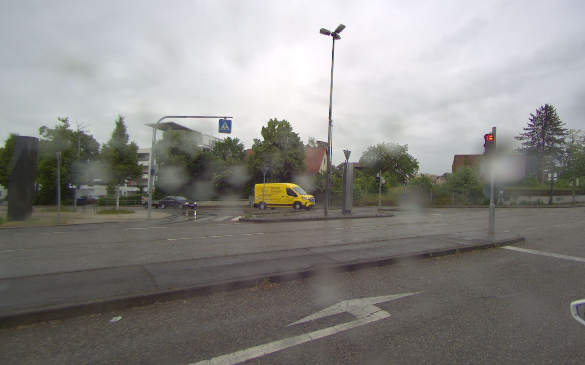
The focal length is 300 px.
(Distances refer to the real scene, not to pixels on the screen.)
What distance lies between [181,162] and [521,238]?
42542 millimetres

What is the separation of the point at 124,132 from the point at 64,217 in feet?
46.2

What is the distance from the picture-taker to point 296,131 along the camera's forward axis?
137 feet

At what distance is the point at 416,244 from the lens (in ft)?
23.8

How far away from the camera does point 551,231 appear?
1102 centimetres

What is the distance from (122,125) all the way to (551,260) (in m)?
27.6

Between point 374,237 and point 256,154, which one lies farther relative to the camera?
point 256,154

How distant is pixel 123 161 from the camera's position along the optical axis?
2412cm

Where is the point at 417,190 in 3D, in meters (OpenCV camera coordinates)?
(14.97, 0.66, 36.53)

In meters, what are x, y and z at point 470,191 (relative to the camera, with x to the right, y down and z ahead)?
(20.19, 0.73, 34.44)

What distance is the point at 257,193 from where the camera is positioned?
2826 cm

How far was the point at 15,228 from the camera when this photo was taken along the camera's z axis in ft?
33.2

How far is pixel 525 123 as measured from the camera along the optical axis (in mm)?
64370

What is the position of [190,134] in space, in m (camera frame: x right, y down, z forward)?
(-16.88, -7.83, 48.56)

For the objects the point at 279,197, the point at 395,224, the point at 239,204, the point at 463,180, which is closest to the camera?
the point at 395,224

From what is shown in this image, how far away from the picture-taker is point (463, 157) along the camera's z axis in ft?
224

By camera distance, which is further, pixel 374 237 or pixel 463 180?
pixel 463 180

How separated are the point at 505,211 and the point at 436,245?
17.1 m

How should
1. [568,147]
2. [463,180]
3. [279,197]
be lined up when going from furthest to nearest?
[568,147] → [463,180] → [279,197]

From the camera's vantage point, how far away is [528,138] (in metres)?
64.6

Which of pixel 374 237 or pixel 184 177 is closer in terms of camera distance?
pixel 374 237

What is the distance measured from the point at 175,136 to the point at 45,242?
3926 centimetres

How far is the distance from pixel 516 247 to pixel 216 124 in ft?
55.4
